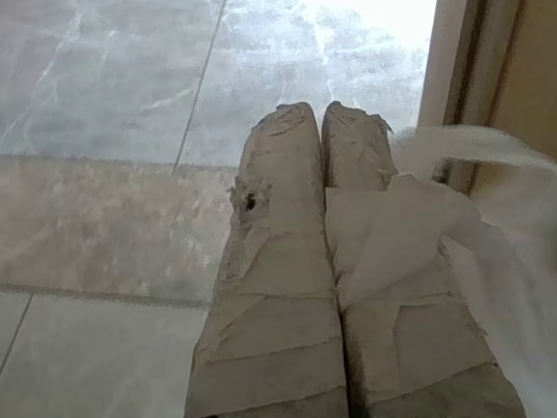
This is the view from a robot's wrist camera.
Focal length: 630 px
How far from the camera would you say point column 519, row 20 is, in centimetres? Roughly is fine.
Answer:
46 cm
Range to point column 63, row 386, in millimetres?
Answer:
802 mm
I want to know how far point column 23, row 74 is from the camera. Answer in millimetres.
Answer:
1190 mm
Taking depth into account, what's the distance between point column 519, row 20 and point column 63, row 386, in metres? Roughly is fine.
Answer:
0.67 m
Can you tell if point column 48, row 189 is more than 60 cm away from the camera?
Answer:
yes
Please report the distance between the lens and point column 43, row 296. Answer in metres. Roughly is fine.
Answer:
0.88 m
